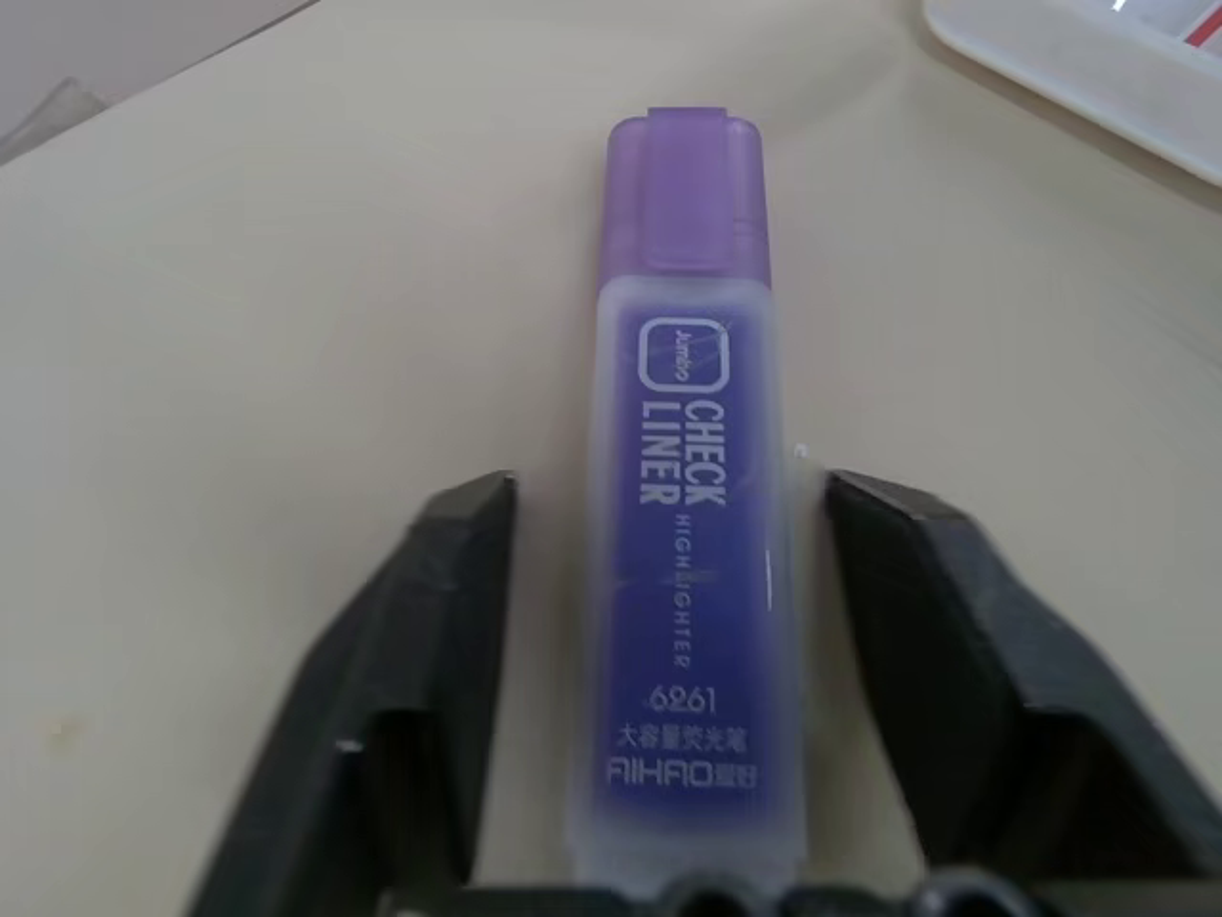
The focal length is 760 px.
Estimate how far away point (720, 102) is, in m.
0.148
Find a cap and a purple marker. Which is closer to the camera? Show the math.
Cap: at (690, 182), depth ≈ 11.7 cm
Purple marker: at (694, 574), depth ≈ 8.8 cm
Comparison: 8.8 < 11.7
Closer: purple marker
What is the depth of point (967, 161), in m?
0.140
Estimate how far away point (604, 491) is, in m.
0.095
